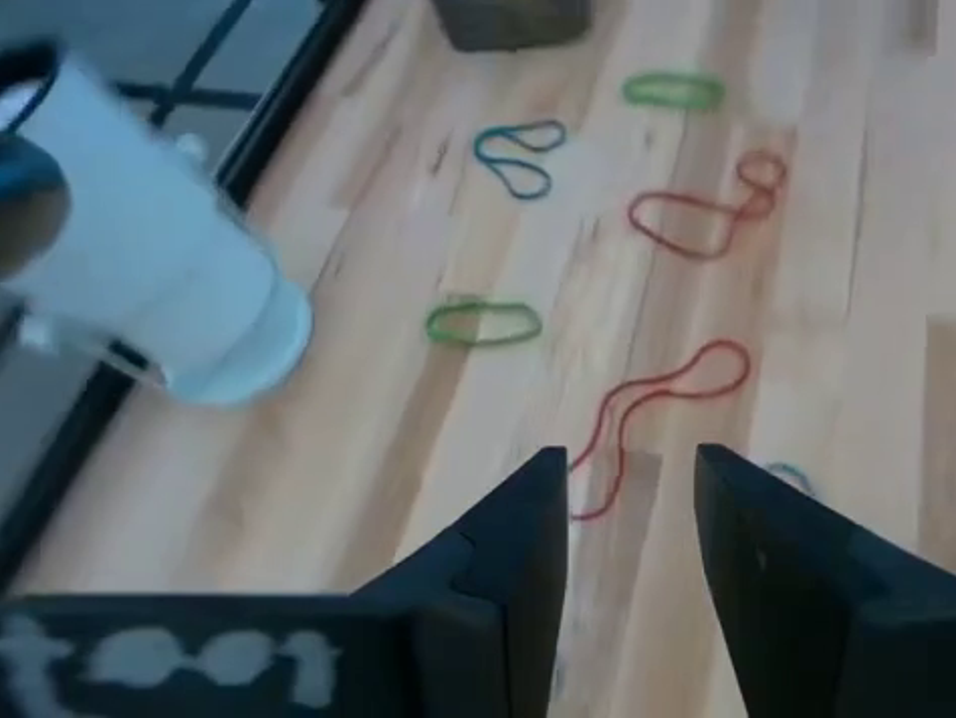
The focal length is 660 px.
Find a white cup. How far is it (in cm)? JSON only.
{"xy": [154, 277], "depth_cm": 32.7}
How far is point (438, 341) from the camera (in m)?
0.421
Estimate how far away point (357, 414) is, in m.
0.406
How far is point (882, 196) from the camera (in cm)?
42.1
